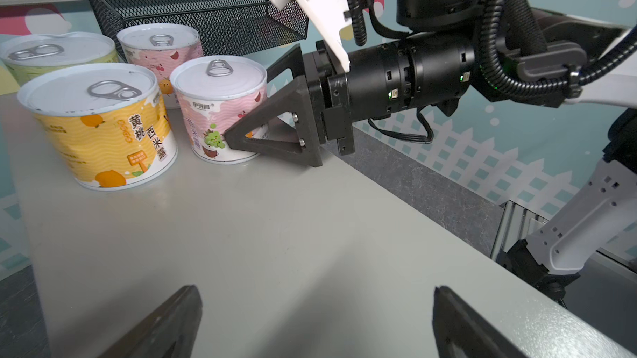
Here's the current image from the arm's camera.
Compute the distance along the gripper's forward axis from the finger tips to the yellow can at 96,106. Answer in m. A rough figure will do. 0.09 metres
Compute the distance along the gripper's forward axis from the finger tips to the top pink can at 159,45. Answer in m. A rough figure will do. 0.20 metres
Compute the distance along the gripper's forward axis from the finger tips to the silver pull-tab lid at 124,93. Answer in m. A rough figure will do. 0.11 metres
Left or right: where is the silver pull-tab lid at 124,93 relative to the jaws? Left
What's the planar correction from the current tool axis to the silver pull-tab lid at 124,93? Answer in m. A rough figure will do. 0.13 metres to the left, then 0.06 metres up
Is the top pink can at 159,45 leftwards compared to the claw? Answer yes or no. Yes
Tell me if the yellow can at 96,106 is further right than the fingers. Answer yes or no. No
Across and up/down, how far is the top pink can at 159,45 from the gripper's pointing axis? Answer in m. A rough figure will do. 0.15 metres to the left, then 0.08 metres up
